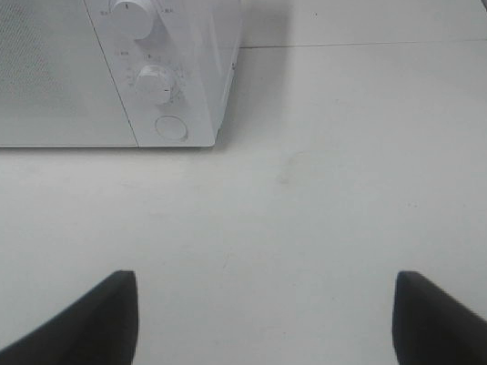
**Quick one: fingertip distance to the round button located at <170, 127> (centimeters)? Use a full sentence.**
Measured at the fingertips, my distance to the round button located at <170, 127> is 42.1 centimeters.

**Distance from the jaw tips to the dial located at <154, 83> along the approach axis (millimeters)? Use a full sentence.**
Along the gripper's pointing direction, the dial located at <154, 83> lies ahead of the fingertips by 360 millimeters.

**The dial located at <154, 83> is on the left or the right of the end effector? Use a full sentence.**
Compared with the jaws, the dial located at <154, 83> is off to the left.

